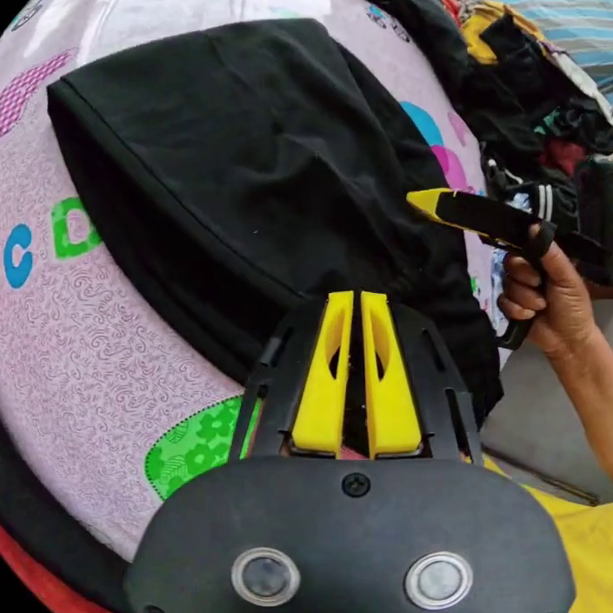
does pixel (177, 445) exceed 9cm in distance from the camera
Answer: Yes
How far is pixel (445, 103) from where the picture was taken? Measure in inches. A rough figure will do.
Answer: About 16in
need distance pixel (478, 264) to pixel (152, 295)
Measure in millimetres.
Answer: About 574mm
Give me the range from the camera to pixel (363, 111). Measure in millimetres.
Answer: About 227mm
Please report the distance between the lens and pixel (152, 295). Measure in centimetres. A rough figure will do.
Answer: About 17cm
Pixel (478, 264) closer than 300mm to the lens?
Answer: No
